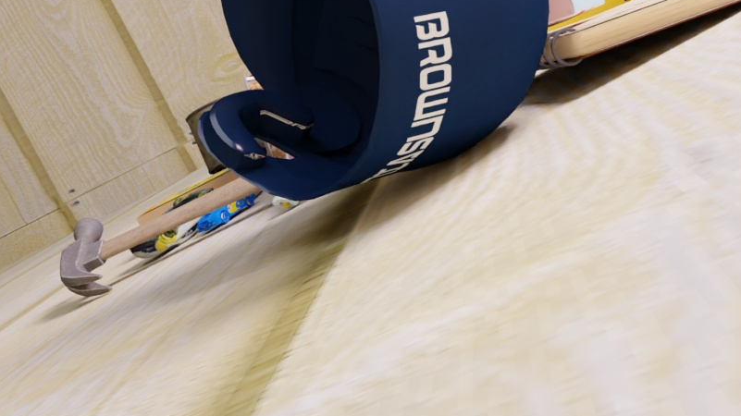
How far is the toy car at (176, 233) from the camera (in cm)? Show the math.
Edge pixels: (208, 188), (147, 259)
Actual size: about 9.5 cm
Size in pixels = sqrt((208 - 147)^2 + (259 - 188)^2) = 94 px
Focal length: about 850 px
Distance from the camera = focal length * actual size / size in pixels = 850 * 9.5 / 94 = 85.9 cm
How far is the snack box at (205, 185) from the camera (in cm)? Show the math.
Edge pixels: (137, 221), (234, 172)
Actual size: about 12.3 cm
Size in pixels = sqrt((234 - 137)^2 + (221 - 172)^2) = 109 px
Distance from the camera = focal length * actual size / size in pixels = 850 * 12.3 / 109 = 95.9 cm
